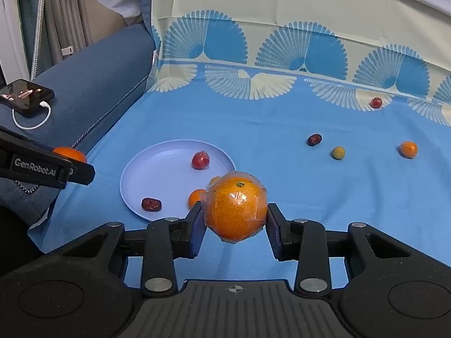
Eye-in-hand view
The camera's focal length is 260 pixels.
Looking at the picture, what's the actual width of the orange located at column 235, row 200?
~3.2 cm.
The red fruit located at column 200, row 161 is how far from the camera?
~46.1 cm.
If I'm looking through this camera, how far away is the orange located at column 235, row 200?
~12.7 cm.
